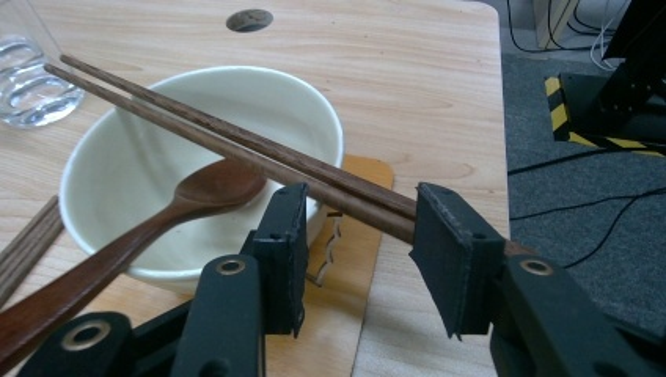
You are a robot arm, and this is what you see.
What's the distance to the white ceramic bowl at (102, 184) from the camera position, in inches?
6.2 in
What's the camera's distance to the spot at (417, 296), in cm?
17.5 cm
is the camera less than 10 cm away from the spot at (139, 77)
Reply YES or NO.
NO
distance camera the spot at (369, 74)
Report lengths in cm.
29.2 cm
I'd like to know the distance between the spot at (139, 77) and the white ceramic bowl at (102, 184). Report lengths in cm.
18.9 cm
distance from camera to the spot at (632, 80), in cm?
101.1 cm
